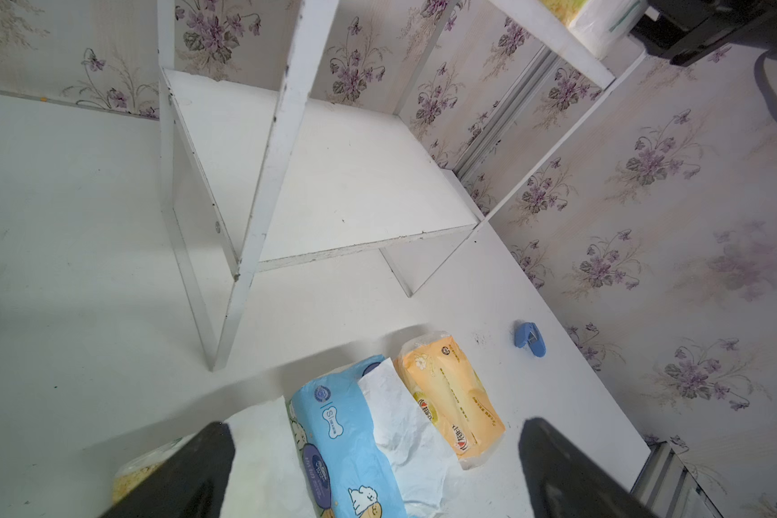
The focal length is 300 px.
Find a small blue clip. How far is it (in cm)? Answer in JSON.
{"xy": [527, 334], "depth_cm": 53.5}
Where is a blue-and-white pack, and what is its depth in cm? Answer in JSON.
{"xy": [350, 476], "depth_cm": 24.5}
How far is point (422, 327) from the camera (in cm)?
45.6
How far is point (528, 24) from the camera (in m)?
0.15
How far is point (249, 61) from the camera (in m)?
0.47
